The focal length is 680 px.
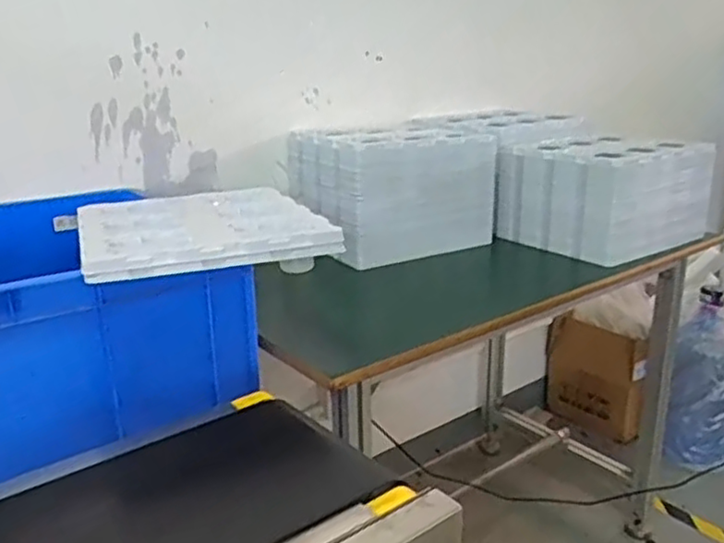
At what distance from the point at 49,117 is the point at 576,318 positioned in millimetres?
1574

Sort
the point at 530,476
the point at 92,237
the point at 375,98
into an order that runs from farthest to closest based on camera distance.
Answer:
the point at 530,476, the point at 375,98, the point at 92,237

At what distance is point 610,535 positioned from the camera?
158.8 cm

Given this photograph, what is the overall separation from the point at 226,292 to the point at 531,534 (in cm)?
108.6

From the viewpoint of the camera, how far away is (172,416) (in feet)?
2.761

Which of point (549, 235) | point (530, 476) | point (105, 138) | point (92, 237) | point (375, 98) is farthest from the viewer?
point (530, 476)

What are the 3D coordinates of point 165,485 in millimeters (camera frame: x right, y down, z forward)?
(-209, 228, 727)

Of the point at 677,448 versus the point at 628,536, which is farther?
the point at 677,448

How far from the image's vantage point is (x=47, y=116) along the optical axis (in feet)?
3.719

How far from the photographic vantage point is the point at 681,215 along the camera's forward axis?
1.283 meters

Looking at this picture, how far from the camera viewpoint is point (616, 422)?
6.552ft

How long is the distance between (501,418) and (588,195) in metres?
0.871

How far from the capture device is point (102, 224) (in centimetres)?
83.8

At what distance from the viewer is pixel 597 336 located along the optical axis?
1.990 m

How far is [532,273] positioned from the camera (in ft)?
4.504

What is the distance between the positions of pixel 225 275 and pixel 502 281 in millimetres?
732

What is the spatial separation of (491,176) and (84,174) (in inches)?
29.80

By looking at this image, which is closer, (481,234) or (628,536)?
(481,234)

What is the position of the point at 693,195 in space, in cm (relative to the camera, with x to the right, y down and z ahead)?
(62.3, -14.3, 128.5)

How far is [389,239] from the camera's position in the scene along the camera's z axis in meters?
1.252

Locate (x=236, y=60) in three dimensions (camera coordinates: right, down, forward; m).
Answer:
(-0.234, -0.395, 1.279)

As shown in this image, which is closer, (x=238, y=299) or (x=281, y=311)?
(x=238, y=299)

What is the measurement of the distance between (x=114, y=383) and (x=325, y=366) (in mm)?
576
